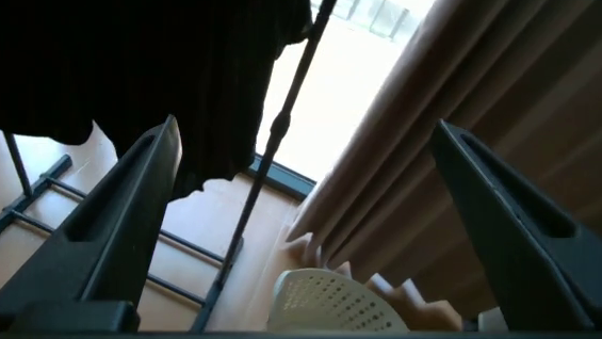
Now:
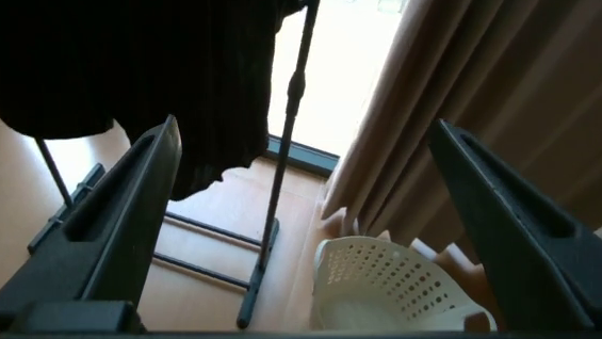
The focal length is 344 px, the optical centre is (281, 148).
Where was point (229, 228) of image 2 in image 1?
[193, 240]
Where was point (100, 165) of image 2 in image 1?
[68, 157]
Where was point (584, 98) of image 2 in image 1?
[546, 167]
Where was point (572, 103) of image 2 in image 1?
[536, 170]
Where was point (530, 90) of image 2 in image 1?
[500, 152]
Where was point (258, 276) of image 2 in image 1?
[215, 293]
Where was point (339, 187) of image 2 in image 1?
[309, 211]
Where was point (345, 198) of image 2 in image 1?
[313, 224]
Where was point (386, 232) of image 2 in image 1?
[347, 263]
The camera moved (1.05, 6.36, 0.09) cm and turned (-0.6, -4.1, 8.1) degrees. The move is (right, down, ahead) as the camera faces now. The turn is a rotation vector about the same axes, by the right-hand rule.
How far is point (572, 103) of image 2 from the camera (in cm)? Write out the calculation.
Same point in image 1: (536, 170)
Lens distortion: small
With the camera's turn undone = (536, 170) rotated by (0.6, 4.1, -8.1) degrees = (577, 128)
Shift in y = 128 - 103 = 25 px
Pixels from centre = 128 - 148 = -20 px
Depth = (focal length * move down - pixels from centre * move ahead) / shift = (344 * 6.36 - (-20) * 0.09) / 25 = (2187.84 - (-1.8)) / 25 = 2189.64 / 25 = 87.6 cm
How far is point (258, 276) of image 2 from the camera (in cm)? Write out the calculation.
Same point in image 1: (215, 293)
Lens distortion: small
With the camera's turn undone = (215, 293) rotated by (0.6, 4.1, -8.1) degrees = (261, 294)
Shift in y = 294 - 276 = 18 px
Pixels from centre = 294 - 148 = 146 px
Depth = (focal length * move down - pixels from centre * move ahead) / shift = (344 * 6.36 - 146 * 0.09) / 18 = (2187.84 - 13.14) / 18 = 2174.7 / 18 = 120.8 cm
